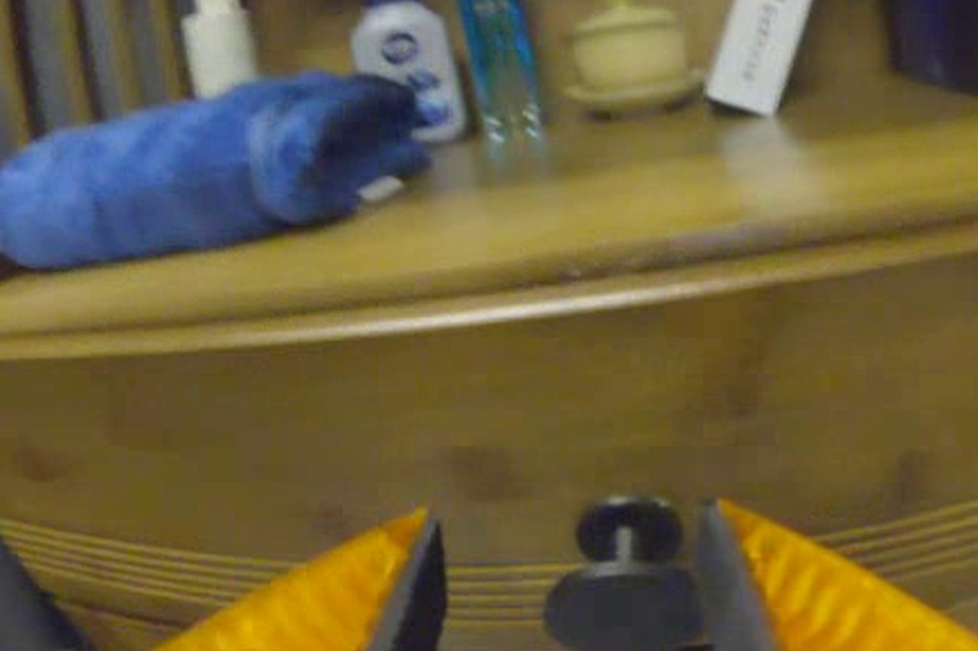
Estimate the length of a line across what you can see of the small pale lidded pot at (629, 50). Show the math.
True size: about 6.8 cm
Opposite edges: (570, 58), (686, 42)
Size in pixels = sqrt((686 - 570)^2 + (58 - 42)^2) = 117 px
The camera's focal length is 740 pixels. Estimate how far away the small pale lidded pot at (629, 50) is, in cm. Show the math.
Depth = focal length * true size / size in pixels = 740 * 6.8 / 117 = 43.0 cm
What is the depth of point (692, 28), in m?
0.488
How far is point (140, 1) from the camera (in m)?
0.387
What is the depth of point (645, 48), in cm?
40.0
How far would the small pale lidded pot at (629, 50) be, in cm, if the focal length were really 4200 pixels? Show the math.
Depth = focal length * true size / size in pixels = 4200 * 6.8 / 117 = 244.1 cm
